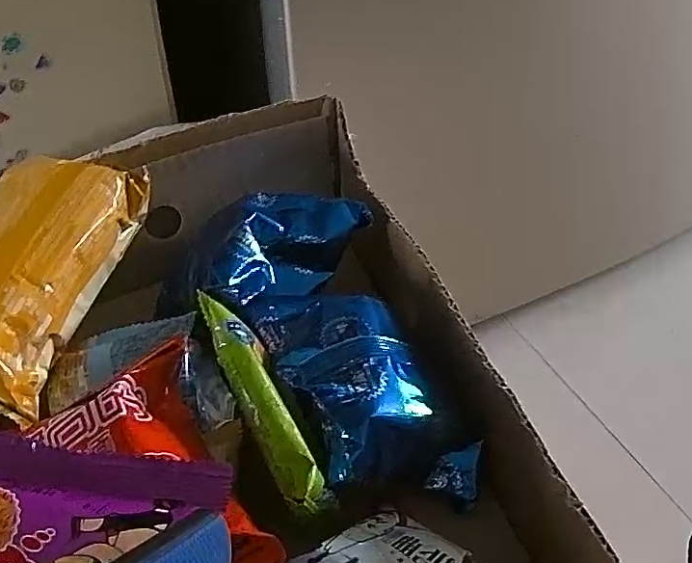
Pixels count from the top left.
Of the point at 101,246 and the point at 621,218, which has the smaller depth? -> The point at 101,246 is closer.
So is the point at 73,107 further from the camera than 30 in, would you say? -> No.
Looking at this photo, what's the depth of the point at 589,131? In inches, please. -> Depth: 23.4 in.
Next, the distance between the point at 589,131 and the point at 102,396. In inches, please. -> Approximately 20.0 in.
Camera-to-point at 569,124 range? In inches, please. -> Approximately 22.8 in.
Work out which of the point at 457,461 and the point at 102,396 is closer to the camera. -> That's the point at 102,396.
